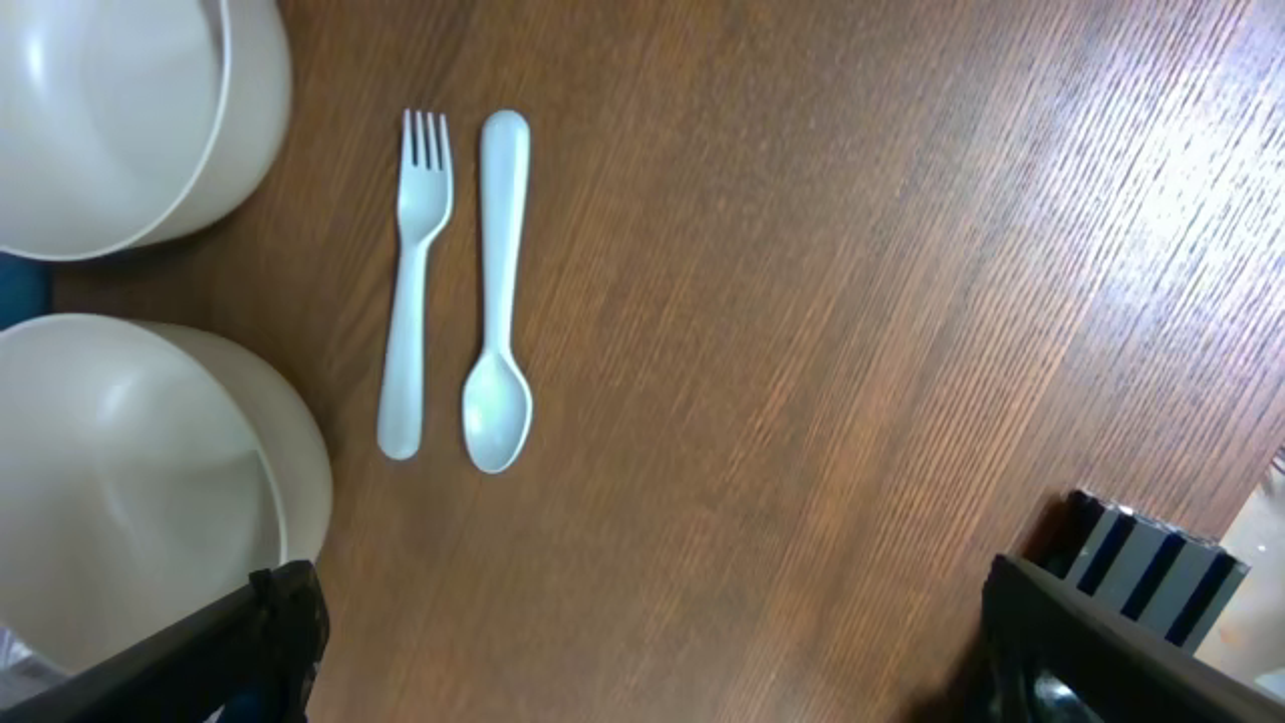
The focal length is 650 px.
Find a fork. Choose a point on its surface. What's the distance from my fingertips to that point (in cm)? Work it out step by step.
Where the fingertips would meet: at (635, 598), depth ≈ 9.5 cm
Fork: at (426, 187), depth ≈ 29.4 cm
Ahead = object depth - fingertip depth = 29.4 - 9.5 = 19.9 cm
Right of the fingertips ≈ -9.5 cm
Down from the fingertips ≈ -11.2 cm
Total distance = sqrt(ahead^2 + right^2 + down^2) = sqrt(19.9^2 + (-9.5)^2 + (-11.2)^2) = 24.7 cm
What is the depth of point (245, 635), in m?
0.077
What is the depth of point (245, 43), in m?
0.240
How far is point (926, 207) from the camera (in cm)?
27.1
